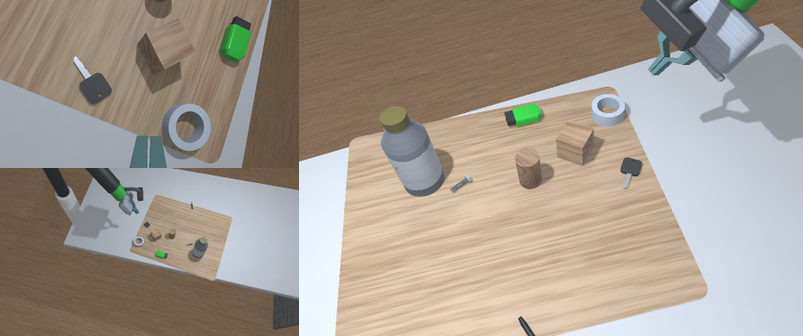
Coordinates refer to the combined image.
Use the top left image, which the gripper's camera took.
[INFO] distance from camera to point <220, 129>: 9 in.
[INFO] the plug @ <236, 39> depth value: 9 in.
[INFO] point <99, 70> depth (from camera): 8 in.
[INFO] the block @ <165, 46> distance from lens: 7 in.
